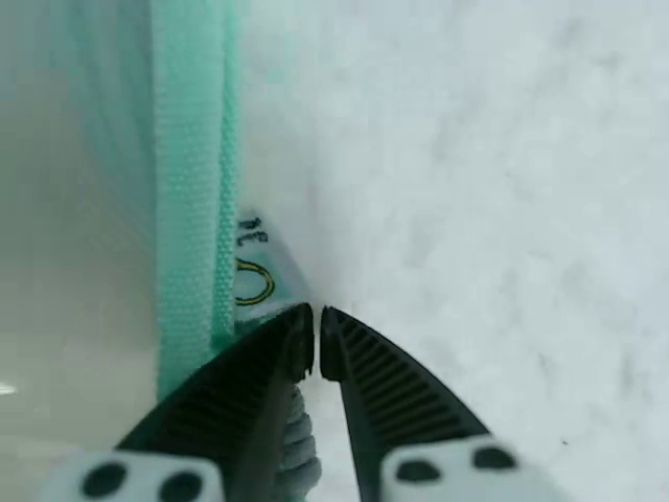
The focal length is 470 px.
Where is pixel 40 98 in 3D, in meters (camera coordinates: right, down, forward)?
(-0.078, -0.039, 0.121)

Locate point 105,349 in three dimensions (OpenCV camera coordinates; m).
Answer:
(-0.078, 0.032, 0.155)

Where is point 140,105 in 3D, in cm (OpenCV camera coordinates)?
(-5.2, -3.7, 12.0)

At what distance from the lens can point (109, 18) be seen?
4.43 inches

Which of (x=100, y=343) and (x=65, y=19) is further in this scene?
(x=100, y=343)

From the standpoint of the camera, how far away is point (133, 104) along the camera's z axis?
0.120m

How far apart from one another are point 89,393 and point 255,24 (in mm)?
131

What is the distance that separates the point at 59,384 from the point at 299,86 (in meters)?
0.127

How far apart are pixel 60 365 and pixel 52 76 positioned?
3.64 inches

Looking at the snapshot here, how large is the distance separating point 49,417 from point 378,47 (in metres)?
0.164

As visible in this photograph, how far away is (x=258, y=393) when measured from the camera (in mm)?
99

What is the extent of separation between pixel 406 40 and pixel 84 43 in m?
0.080

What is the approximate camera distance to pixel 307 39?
0.126m

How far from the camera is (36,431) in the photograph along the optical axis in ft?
0.549

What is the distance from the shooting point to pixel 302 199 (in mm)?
147

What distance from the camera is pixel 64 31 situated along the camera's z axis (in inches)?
4.50

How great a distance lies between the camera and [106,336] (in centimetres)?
15.3

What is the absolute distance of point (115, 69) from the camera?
11.8 centimetres

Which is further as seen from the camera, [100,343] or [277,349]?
[100,343]

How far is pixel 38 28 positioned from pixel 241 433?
108mm
